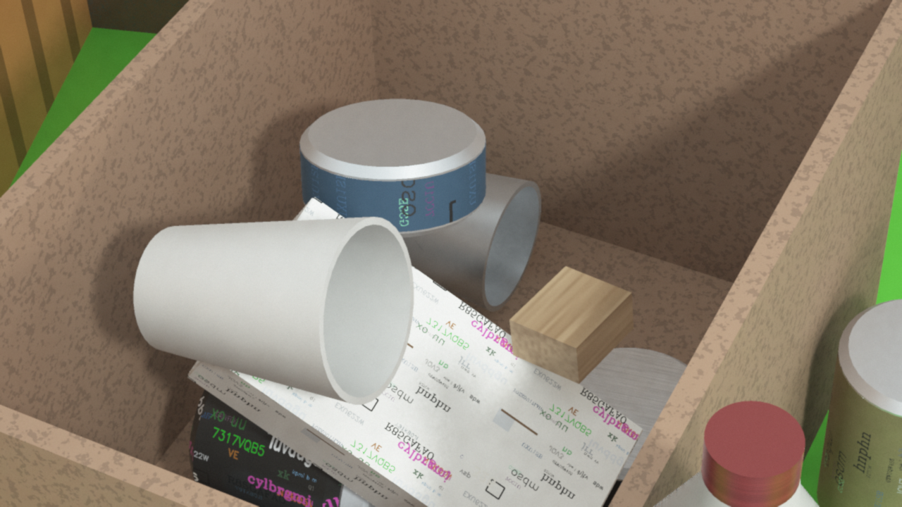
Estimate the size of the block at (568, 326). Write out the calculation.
Actual span ≈ 5.0 cm
Endpoints: (533, 363), (610, 284)
Span in pixels = √((610 - 533)² + (363 - 284)²) = 110 px
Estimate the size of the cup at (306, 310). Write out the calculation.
Actual span ≈ 11.4 cm
Endpoints: (134, 310), (412, 310)
Span in pixels = 412 - 134 = 278 px
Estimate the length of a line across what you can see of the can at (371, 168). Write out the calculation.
Actual span ≈ 8.3 cm
Endpoints: (301, 168), (485, 168)
Span in pixels = 485 - 301 = 184 px
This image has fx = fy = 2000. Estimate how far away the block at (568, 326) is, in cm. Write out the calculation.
Depth = focal length · actual span / span in pixels = 2000 · 5.0 / 110 = 90.9 cm
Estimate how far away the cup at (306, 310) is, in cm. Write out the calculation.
Depth = focal length · actual span / span in pixels = 2000 · 11.4 / 278 = 82.0 cm
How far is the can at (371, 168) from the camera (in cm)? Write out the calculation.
Depth = focal length · actual span / span in pixels = 2000 · 8.3 / 184 = 90.2 cm
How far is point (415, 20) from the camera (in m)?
1.054
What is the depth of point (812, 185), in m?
0.808
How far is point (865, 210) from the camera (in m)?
0.931
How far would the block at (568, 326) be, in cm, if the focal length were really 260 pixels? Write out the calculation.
Depth = focal length · actual span / span in pixels = 260 · 5.0 / 110 = 11.8 cm
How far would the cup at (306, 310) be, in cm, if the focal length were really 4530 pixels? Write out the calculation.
Depth = focal length · actual span / span in pixels = 4530 · 11.4 / 278 = 185.8 cm
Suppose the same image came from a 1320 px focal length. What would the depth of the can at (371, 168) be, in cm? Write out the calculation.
Depth = focal length · actual span / span in pixels = 1320 · 8.3 / 184 = 59.5 cm
